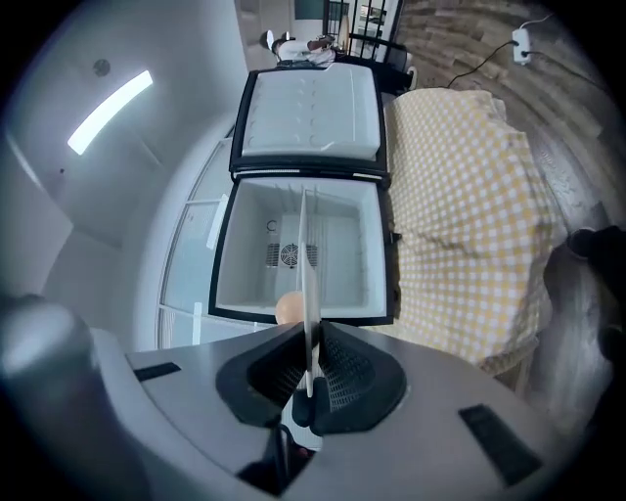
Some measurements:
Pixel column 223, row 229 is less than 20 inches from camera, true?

Yes

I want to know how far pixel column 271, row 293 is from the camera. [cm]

About 53.0 centimeters

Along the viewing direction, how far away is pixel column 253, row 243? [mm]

About 506 millimeters

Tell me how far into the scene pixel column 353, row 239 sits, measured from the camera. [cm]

About 57.9 centimeters

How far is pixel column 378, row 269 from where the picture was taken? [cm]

About 37.1 centimeters

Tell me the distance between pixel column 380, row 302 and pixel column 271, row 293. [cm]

About 37.9 centimeters

